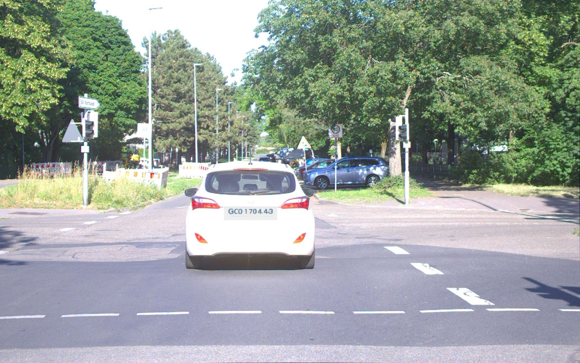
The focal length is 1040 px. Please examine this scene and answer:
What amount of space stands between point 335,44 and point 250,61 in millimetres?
4608

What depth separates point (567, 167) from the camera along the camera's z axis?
4433 centimetres

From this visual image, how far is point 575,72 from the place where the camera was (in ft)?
151

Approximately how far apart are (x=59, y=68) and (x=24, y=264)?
53580 millimetres

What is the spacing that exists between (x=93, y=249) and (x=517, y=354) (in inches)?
445

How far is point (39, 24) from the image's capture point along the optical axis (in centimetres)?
6668

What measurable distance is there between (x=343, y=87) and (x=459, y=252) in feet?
73.4

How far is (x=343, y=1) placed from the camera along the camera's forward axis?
40392 millimetres

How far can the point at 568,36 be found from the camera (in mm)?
53768

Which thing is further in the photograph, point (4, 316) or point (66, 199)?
point (66, 199)

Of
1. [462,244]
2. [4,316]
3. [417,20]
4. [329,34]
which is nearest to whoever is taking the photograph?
[4,316]

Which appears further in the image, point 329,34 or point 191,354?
point 329,34

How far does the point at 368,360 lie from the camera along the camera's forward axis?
7961 millimetres

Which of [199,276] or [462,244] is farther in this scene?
[462,244]

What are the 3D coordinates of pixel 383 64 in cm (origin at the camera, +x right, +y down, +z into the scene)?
(420, -494, 4545)

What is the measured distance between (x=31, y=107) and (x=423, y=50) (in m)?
30.5

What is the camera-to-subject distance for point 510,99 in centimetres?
3813

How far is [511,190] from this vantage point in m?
41.4

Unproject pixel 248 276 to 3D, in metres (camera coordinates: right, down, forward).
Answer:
(-0.52, 1.30, 13.73)

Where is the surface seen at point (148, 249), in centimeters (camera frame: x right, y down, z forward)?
(-242, 122, 1790)

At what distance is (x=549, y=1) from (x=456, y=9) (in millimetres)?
9491

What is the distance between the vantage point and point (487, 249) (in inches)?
704

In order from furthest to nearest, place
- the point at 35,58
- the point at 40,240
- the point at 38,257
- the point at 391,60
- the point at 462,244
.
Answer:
1. the point at 35,58
2. the point at 391,60
3. the point at 40,240
4. the point at 462,244
5. the point at 38,257
